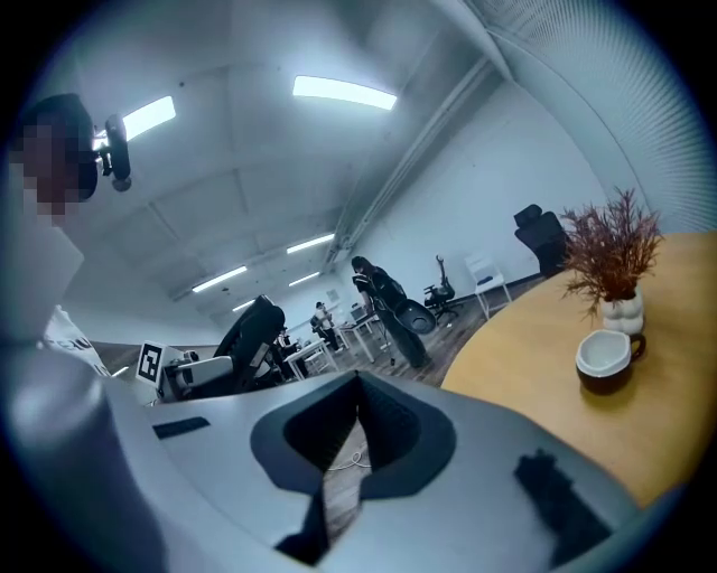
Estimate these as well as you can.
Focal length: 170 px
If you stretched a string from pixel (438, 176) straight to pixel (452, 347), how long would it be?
~285 cm
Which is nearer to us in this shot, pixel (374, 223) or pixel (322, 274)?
pixel (374, 223)
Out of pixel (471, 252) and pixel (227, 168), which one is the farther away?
pixel (471, 252)
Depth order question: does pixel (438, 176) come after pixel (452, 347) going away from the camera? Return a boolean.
true
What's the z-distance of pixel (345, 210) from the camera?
~356 cm
